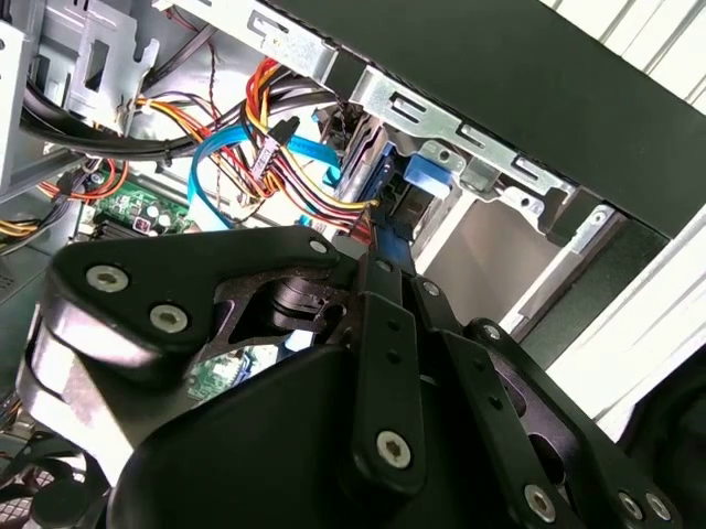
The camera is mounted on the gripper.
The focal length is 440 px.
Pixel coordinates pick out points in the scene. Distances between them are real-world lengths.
dist the point at [397, 444] to the point at [319, 195]:
11.1cm
the point at [146, 505] to the point at [672, 137] straight line:
16.7cm
estimated depth of the point at [453, 44]:
12.6cm
